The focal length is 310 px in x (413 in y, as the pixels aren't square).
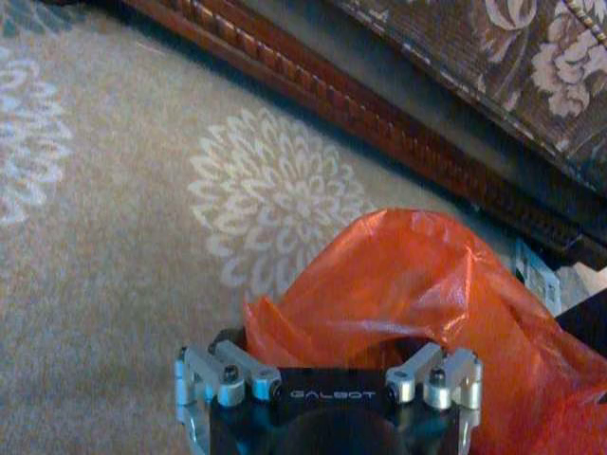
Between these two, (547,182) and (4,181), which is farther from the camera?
(547,182)

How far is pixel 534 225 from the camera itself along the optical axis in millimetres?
978

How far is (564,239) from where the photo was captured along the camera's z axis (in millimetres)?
1032

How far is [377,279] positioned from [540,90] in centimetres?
59.6

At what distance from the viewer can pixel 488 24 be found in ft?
1.70

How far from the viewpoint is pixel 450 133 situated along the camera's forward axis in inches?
29.64

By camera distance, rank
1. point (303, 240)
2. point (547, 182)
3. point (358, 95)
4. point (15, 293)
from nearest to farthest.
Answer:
point (15, 293) < point (303, 240) < point (358, 95) < point (547, 182)

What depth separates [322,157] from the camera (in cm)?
74.6

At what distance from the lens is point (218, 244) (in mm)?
495

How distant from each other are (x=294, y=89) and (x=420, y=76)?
0.884 ft

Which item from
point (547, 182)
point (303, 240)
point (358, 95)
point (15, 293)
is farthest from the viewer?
point (547, 182)

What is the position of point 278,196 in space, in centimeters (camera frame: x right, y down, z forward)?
(-5.9, -5.1, 61.2)

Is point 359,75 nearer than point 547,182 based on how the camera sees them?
Yes

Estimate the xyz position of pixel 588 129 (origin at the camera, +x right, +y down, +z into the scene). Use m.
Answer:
(0.605, -0.164, 0.663)

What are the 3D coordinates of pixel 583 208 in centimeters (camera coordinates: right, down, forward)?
(85.5, -5.3, 95.1)

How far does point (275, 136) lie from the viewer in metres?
0.69

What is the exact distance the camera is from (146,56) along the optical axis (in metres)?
0.61

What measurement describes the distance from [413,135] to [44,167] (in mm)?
697

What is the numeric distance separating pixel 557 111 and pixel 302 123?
0.54m

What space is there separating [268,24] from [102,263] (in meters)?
0.42

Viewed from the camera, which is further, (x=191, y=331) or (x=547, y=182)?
(x=547, y=182)

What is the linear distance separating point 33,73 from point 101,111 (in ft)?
0.32

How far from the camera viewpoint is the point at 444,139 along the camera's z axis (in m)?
0.76
